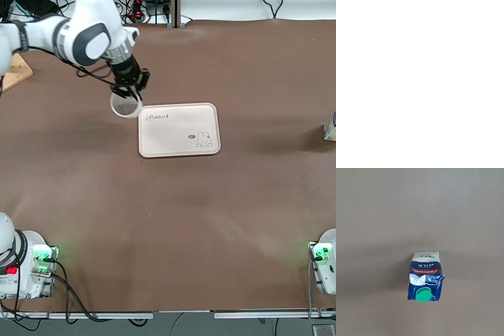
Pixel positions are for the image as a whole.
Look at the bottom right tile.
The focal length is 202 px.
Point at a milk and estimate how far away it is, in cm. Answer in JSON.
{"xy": [425, 282], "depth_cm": 41.2}
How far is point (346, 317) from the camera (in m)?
0.663
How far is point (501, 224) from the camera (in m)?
0.573
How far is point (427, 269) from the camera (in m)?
0.457
